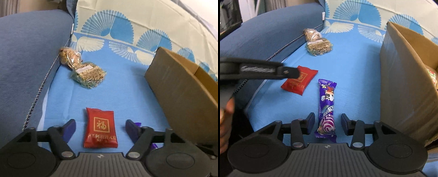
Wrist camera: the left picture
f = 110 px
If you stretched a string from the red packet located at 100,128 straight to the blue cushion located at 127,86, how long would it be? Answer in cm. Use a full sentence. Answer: Going straight from the red packet located at 100,128 to the blue cushion located at 127,86 covers 18.1 cm.
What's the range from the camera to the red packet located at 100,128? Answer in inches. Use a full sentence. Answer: The z-distance from the camera to the red packet located at 100,128 is 6.8 in.
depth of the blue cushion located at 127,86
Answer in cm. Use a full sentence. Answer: In camera coordinates, the blue cushion located at 127,86 has a depth of 32.6 cm.
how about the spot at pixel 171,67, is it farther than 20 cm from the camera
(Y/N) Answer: Y
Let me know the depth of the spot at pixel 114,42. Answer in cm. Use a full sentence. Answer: The camera sees the spot at pixel 114,42 at a depth of 55.5 cm.
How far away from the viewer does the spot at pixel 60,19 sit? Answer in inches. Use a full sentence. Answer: The spot at pixel 60,19 is at a depth of 11.5 in.
